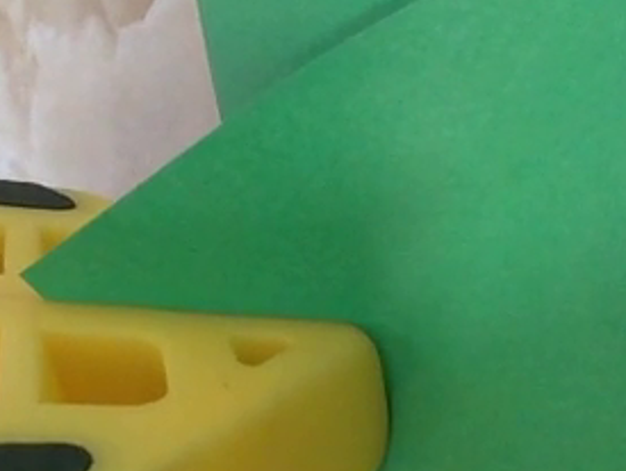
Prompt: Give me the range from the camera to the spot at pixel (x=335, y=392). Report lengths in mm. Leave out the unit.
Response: 82

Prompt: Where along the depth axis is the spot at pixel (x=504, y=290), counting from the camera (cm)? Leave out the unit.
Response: 7.8

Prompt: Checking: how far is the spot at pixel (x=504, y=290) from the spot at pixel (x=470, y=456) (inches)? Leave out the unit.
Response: 0.7

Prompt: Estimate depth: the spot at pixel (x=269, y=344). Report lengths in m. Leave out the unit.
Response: 0.083

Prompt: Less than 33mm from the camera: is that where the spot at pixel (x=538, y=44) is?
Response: no

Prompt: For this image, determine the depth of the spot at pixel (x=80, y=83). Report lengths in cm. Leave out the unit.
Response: 14.0

